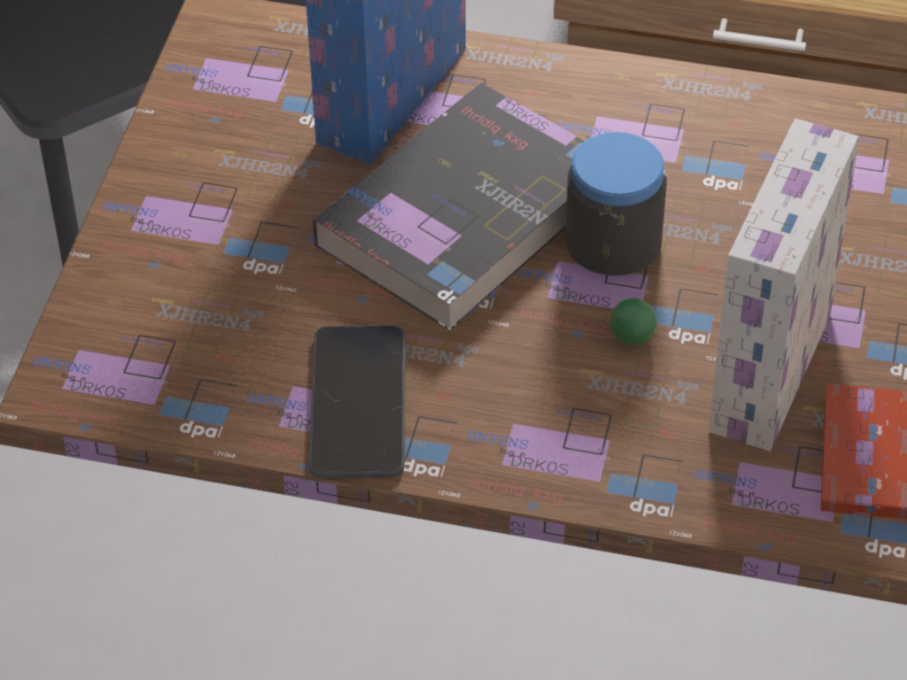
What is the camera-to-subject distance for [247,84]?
226.3cm

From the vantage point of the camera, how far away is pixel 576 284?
6.862 feet

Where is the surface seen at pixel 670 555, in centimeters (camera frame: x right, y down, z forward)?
(17.1, 17.1, 192.2)

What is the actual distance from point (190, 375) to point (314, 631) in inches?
37.73

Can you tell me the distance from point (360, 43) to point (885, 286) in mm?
496

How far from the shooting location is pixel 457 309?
2.052m

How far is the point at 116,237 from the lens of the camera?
2133 mm

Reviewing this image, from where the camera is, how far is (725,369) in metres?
1.918

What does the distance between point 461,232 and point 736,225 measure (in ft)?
0.811

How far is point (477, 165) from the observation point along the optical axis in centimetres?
214.1

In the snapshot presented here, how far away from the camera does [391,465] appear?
6.402 ft

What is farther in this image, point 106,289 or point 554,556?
point 554,556

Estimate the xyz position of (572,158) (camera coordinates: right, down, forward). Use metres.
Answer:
(0.101, -0.154, 2.053)

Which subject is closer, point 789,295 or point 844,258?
point 789,295

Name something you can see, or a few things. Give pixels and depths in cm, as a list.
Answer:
- box (781, 283): 182.2 cm
- phone (358, 402): 199.5 cm

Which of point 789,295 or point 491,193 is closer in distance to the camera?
point 789,295

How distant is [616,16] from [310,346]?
4.537 feet

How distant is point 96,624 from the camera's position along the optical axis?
293.7cm
